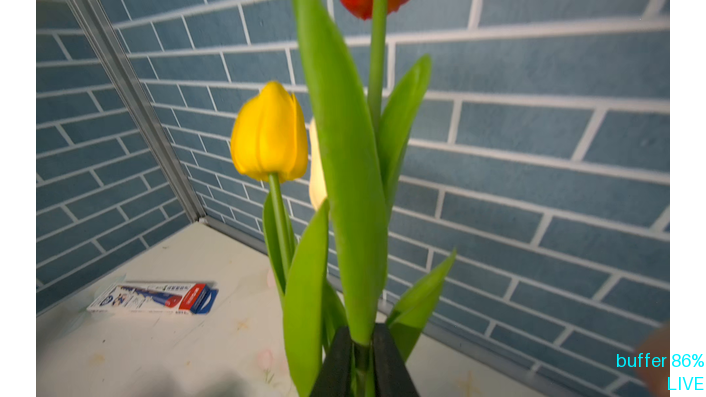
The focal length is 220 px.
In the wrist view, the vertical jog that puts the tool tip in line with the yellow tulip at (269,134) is 70 millimeters up.
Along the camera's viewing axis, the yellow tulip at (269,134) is 102 millimeters out.
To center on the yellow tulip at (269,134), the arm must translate left.
